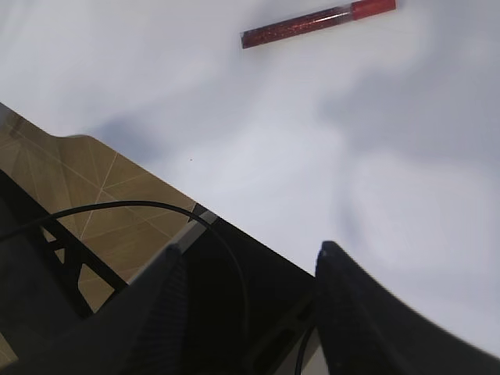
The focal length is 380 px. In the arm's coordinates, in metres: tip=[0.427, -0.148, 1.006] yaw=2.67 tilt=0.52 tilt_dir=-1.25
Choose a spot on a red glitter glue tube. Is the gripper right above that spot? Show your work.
Red glitter glue tube: at (336, 16)
Going straight down, the gripper lands at: (339, 184)
Offset right in the image ≈ -0.005 m
Offset up in the image ≈ 0.140 m
Image right, in the arm's axes = (cos(yaw), sin(yaw)) = (cos(2.67), sin(2.67)) = (-0.891, 0.454)
Image up, in the arm's axes = (-sin(yaw), cos(yaw)) = (-0.454, -0.891)
Move = offset right × image right + offset up × image up = -0.005 × (-0.891, 0.454) + 0.140 × (-0.454, -0.891) = (-0.059, -0.127) m
Goal = tip + move = (0.427, -0.148) + (-0.059, -0.127) = (0.368, -0.275) m
Length of the move = √((-0.059)² + (-0.127)²) = 0.140 m
Lined up (within 0.02 m)? 0.140 ≥ 0.02, so no
